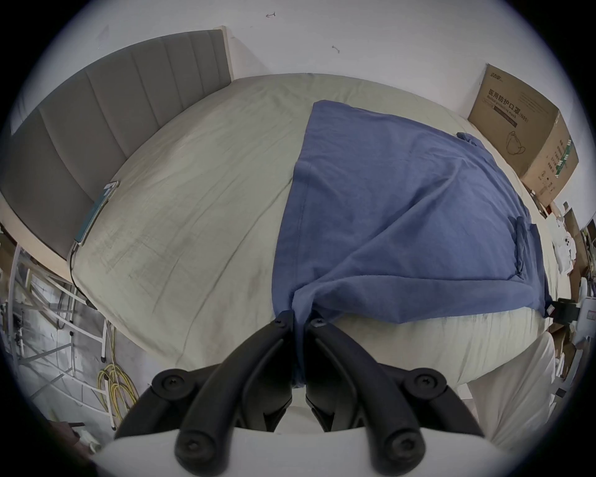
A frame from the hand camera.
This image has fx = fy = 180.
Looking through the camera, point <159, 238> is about 169 mm away.
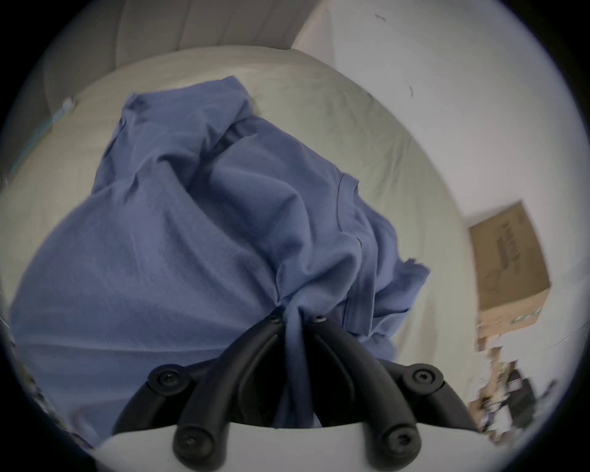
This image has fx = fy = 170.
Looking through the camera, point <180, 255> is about 86 mm away.
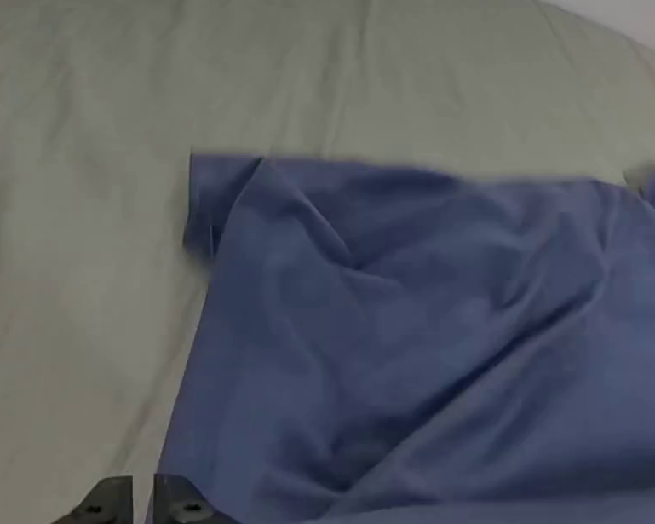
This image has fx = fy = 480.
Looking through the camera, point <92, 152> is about 278 mm away.
